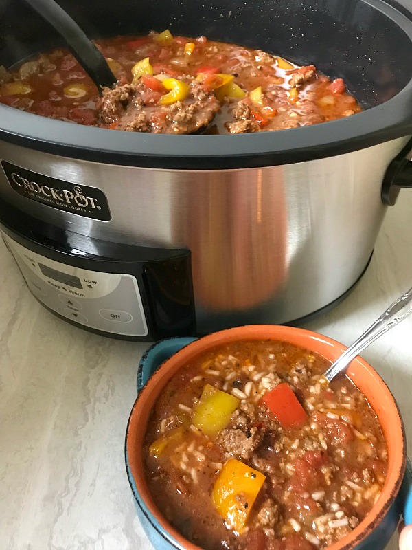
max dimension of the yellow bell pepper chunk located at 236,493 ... 3.4 centimeters
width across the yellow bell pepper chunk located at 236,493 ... 2.3 centimeters
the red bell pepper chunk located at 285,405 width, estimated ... 1.6 centimeters
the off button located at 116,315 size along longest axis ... 2.1 centimeters
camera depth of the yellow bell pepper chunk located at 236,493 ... 39.3 centimeters
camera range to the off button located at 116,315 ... 47.5 centimeters
